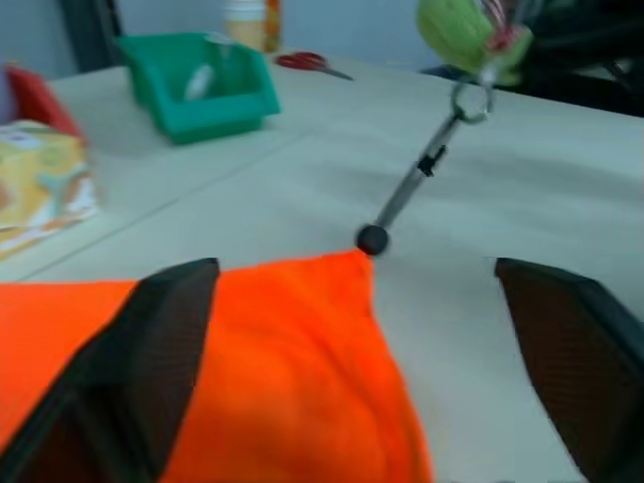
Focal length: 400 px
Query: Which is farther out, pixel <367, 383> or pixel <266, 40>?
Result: Pixel <266, 40>
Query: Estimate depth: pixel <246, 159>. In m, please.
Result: Approx. 0.386m
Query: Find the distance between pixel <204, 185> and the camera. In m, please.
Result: Approx. 0.342m
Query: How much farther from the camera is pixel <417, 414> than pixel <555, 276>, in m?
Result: Approx. 0.100m
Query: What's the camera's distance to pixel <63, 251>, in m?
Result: Approx. 0.263m
